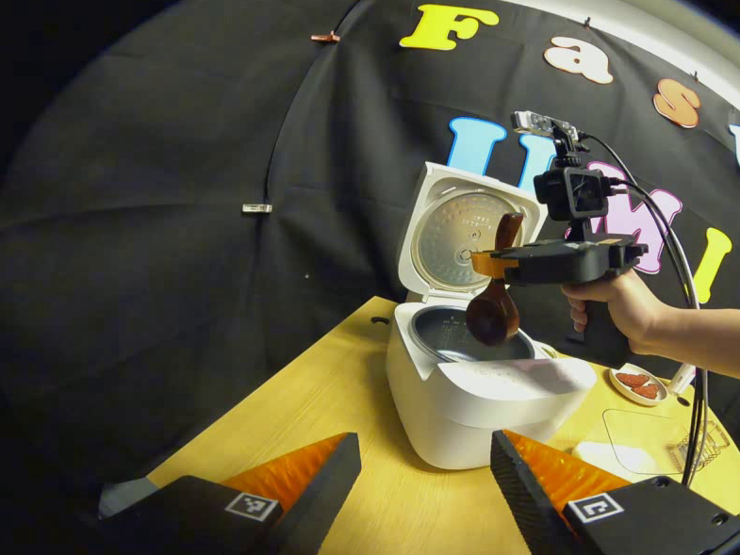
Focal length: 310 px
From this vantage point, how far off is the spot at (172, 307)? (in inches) 26.9 in
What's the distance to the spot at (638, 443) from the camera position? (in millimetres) 328 mm
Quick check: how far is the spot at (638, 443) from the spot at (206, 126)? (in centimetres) 127.4 cm
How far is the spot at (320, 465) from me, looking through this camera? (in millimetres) 105 mm
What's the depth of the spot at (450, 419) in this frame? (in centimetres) 27.5 cm
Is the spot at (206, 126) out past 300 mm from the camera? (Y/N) Y
